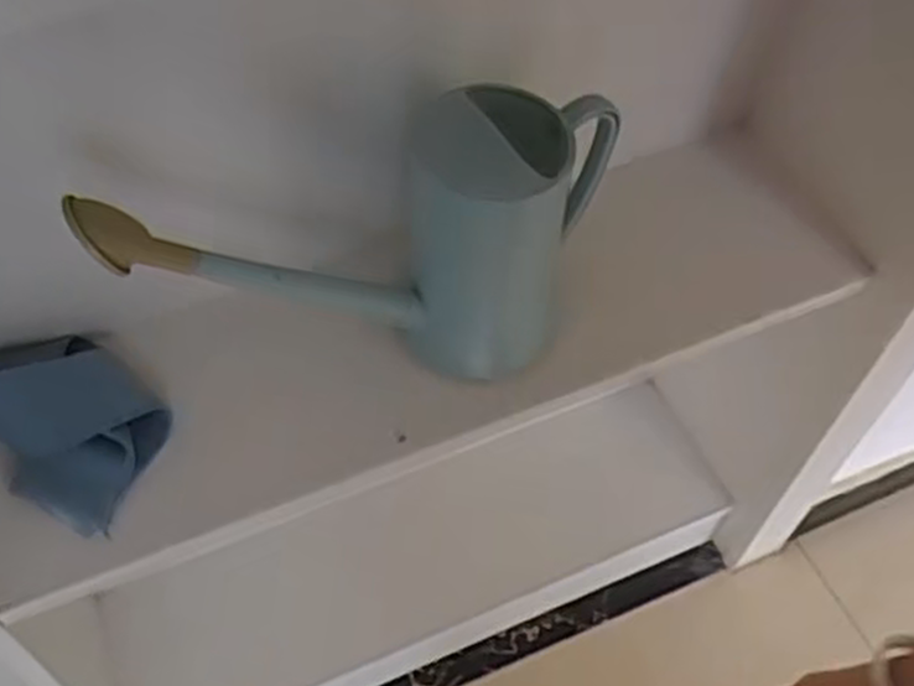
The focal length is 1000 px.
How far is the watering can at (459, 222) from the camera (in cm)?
73.3
